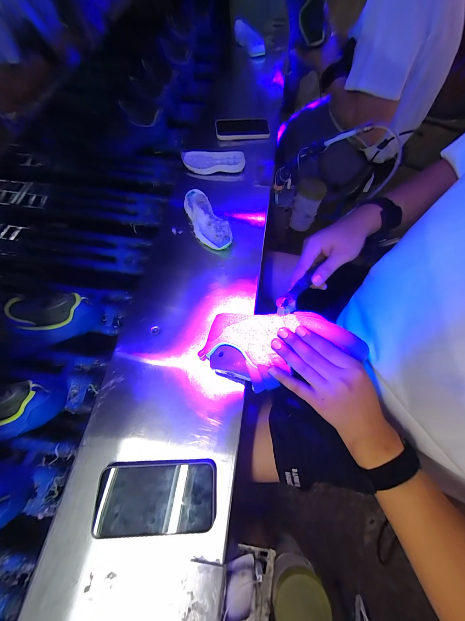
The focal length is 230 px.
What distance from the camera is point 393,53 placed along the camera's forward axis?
1.362 feet

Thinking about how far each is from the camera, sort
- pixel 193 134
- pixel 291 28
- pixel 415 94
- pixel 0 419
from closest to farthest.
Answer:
pixel 0 419 < pixel 415 94 < pixel 291 28 < pixel 193 134

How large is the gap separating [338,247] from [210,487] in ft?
1.30

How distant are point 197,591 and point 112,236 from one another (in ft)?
2.10

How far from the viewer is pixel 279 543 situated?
427mm

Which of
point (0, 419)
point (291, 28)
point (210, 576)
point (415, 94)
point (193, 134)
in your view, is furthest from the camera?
point (193, 134)

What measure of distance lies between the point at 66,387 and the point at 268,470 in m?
0.42

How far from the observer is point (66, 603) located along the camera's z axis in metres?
0.32

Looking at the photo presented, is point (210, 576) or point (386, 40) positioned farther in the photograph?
point (386, 40)

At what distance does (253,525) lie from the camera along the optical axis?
34.33 inches

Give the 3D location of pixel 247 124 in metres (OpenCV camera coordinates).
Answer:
(0.049, -0.573, 0.652)

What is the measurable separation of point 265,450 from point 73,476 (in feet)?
1.06

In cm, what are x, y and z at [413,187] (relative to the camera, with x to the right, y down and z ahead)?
(28.9, -19.9, 33.3)

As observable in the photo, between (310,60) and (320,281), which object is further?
(310,60)

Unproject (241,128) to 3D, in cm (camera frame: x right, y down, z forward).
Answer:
(3.2, -55.7, 65.2)

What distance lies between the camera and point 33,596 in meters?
0.33

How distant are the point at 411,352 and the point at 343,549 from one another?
108.2 centimetres

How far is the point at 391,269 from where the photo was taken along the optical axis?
0.31 meters

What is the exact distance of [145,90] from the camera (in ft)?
2.19

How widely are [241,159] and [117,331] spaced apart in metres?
0.51

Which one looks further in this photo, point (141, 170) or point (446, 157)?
point (141, 170)

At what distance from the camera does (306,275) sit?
34.4cm

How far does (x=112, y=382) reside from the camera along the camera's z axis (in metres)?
0.40
